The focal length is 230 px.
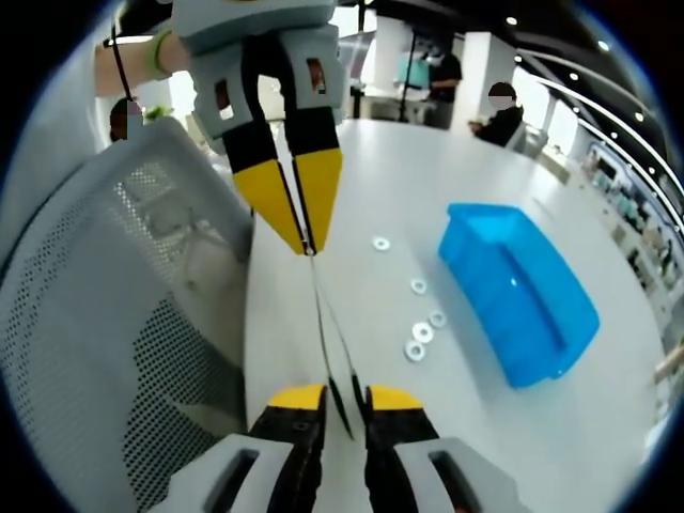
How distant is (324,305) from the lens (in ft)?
0.565

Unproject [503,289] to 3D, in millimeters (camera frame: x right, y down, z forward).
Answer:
(116, 11, 136)

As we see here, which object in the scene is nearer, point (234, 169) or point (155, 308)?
point (234, 169)

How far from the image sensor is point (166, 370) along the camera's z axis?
117mm

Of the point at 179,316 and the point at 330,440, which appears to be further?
the point at 179,316

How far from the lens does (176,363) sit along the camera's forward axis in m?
0.127

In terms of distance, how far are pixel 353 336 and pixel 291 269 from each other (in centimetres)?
7.9

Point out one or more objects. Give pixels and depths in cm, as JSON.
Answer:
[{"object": "tweezers", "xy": [322, 322], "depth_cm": 16.3}]

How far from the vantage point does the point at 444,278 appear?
0.645 feet

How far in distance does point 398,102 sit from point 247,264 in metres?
2.152

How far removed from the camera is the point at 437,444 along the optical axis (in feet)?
0.162

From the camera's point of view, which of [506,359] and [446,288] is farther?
[446,288]

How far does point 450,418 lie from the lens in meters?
0.118

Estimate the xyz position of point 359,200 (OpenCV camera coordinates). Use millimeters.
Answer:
(19, -91, 270)

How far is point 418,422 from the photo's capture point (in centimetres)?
6.6

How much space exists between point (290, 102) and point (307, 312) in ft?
0.455

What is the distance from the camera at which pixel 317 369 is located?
5.51 inches

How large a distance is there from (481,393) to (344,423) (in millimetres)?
101
